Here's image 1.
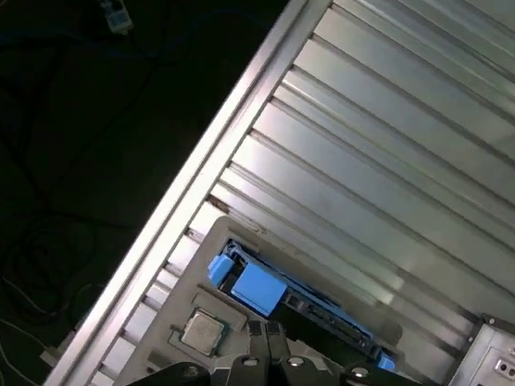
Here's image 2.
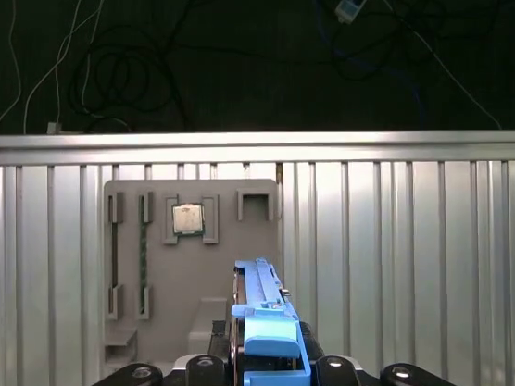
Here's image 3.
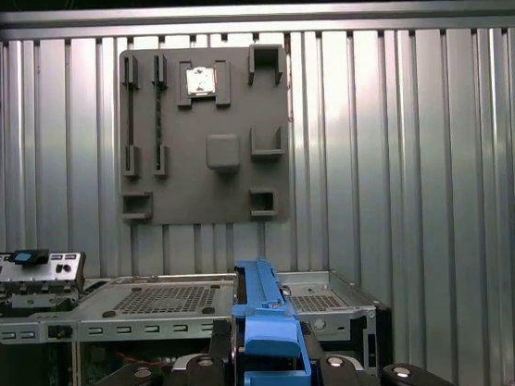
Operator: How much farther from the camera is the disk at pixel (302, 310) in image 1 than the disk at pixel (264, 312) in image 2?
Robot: 76 mm
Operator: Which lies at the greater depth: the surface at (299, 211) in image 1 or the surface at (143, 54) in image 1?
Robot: the surface at (143, 54) in image 1
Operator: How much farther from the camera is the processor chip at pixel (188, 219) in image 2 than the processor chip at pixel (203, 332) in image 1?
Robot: 82 mm
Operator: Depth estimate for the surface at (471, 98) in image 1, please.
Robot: ~393 mm
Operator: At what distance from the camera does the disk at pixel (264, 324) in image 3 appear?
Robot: ~124 mm
